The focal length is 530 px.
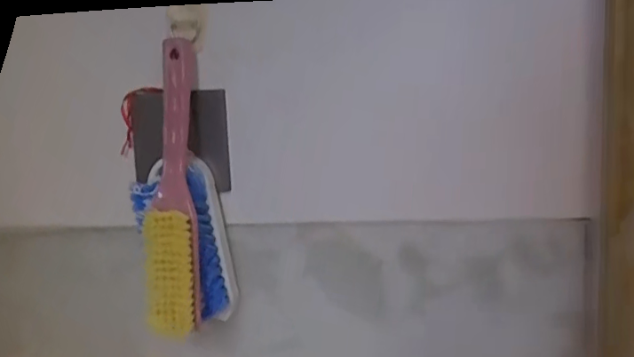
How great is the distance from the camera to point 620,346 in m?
0.408

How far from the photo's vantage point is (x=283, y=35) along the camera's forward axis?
0.941 feet

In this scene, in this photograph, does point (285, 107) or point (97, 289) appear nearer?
point (285, 107)

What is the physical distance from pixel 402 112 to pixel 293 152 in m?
0.142

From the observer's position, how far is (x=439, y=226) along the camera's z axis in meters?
0.436

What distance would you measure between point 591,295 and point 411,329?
14.3 centimetres

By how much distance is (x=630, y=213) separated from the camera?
382 mm

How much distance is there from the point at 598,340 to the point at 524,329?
0.053 meters

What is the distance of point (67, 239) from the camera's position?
1.719 feet

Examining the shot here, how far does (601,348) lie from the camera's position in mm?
412

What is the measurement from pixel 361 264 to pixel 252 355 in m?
0.144

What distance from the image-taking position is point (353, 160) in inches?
15.82

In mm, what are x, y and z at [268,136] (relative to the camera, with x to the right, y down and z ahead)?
(-38, -33, 423)

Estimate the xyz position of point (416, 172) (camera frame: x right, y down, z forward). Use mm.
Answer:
(75, -4, 401)

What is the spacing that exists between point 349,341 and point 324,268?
2.78 inches

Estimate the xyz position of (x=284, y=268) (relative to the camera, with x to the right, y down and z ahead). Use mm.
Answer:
(-29, 80, 472)

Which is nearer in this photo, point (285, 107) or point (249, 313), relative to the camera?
point (285, 107)

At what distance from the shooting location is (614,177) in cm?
38.1

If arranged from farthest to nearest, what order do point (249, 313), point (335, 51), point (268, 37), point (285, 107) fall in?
point (249, 313), point (285, 107), point (268, 37), point (335, 51)

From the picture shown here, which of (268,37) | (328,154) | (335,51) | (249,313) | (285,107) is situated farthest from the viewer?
(249,313)

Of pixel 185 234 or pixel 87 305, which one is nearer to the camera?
pixel 185 234

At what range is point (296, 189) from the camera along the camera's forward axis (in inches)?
18.83

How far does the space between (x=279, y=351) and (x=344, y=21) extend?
14.35 inches
